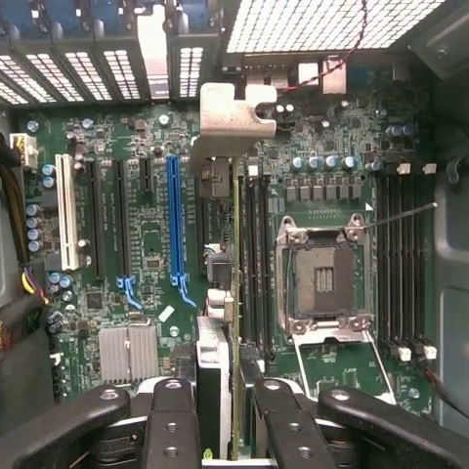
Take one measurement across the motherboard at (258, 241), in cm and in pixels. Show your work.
Physical size ≈ 31.5 cm
Edge pixels: (29, 245), (429, 239)
Size in the image = √((429 - 29)² + (245 - 239)²) = 400 px
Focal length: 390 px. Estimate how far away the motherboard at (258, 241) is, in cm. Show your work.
Depth = focal length × physical size / size in the image = 390 × 31.5 / 400 = 30.7 cm
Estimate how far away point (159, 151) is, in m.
0.294
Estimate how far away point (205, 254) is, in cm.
29.5
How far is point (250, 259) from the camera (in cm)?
30.0
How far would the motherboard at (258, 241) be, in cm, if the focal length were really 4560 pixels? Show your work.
Depth = focal length × physical size / size in the image = 4560 × 31.5 / 400 = 359.1 cm
